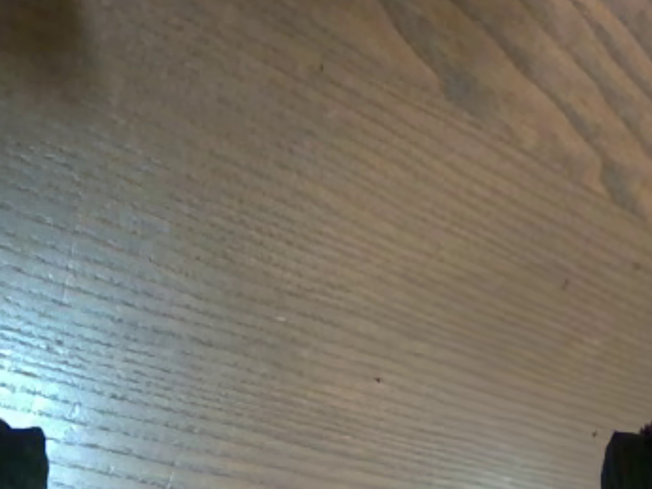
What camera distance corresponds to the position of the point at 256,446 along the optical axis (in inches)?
8.09

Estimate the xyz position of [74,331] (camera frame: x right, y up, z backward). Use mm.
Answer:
(-68, -24, -167)

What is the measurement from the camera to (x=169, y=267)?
0.561 ft

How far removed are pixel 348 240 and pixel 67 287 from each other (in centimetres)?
8.2

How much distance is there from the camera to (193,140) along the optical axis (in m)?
0.161

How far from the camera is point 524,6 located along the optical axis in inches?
7.41

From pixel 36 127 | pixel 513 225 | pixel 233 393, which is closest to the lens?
pixel 36 127

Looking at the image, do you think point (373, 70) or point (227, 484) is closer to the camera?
point (373, 70)

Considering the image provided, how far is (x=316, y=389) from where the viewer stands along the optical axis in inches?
8.16

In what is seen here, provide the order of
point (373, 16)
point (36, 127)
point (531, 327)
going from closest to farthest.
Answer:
1. point (36, 127)
2. point (373, 16)
3. point (531, 327)

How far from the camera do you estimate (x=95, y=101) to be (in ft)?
0.487

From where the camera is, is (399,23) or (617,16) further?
(617,16)

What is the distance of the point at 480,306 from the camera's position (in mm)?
225

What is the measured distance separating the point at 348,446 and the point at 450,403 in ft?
0.144

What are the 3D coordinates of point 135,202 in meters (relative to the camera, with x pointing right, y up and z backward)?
(-0.050, 0.011, -0.161)

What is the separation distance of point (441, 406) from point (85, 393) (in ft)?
0.423

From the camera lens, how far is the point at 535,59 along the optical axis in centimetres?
19.7

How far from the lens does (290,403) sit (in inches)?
8.05

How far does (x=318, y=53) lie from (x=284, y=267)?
63 millimetres

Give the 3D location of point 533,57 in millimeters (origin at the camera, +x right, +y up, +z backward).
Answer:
(67, 60, -196)

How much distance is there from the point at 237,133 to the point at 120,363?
0.074 metres

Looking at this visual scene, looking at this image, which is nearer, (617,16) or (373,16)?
(373,16)
